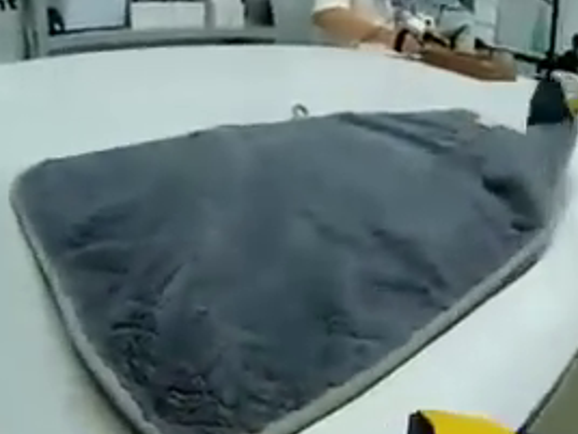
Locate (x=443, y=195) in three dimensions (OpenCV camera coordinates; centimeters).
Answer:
(13.6, -1.9, 38.5)

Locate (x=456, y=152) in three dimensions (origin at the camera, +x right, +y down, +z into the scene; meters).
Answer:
(0.198, -0.074, 0.508)

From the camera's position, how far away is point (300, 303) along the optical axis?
230 mm

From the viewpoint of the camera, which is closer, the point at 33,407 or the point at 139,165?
the point at 33,407

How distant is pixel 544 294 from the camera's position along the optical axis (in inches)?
10.84

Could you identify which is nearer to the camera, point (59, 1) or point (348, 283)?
point (348, 283)

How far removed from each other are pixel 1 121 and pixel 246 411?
1.697 ft

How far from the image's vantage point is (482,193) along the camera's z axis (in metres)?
0.40

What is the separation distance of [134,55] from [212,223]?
0.92 m

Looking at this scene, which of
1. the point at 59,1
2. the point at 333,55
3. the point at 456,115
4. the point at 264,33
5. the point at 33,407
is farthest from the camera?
the point at 264,33

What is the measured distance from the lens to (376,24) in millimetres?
1585

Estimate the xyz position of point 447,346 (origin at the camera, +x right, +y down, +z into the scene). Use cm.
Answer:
(8.5, 6.6, 22.3)

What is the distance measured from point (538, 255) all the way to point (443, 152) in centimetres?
21.0

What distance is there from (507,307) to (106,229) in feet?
0.84

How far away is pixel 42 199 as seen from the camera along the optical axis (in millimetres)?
293

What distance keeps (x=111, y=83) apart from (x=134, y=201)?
1.643 ft

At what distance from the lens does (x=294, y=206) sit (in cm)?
32.8

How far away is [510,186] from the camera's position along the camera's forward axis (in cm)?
41.4

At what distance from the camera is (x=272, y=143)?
44.4 centimetres

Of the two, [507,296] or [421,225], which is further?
[421,225]

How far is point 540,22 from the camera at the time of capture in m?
1.94

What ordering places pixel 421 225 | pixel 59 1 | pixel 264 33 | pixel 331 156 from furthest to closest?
1. pixel 264 33
2. pixel 59 1
3. pixel 331 156
4. pixel 421 225

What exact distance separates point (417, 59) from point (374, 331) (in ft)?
5.00
